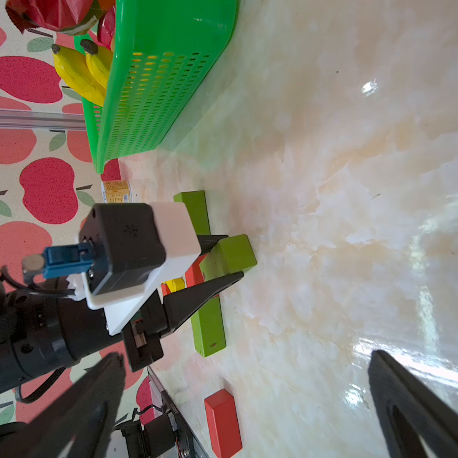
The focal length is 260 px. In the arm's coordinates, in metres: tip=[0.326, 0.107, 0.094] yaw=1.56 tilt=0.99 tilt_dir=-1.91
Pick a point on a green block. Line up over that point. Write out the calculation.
Green block: pixel (231, 254)
Going straight down, the gripper lands at: (376, 299)
Error right in the picture: about -0.120 m
Error up in the picture: about -0.003 m
Picture right, in the arm's axes = (cos(yaw), sin(yaw)) = (cos(1.56), sin(1.56)) = (0.011, 1.000)
Picture up, in the arm's axes = (-sin(yaw), cos(yaw)) = (-1.000, 0.011)
Move = error right * picture right + error up * picture up = -0.120 * (0.011, 1.000) + (-0.003) * (-1.000, 0.011) = (0.002, -0.120) m
Goal = tip + move = (0.326, 0.107) + (0.002, -0.120) = (0.328, -0.013) m
Length of the move = sqrt(0.002^2 + (-0.120)^2) = 0.120 m
Already lined up (within 0.02 m)? 0.120 >= 0.02, so no
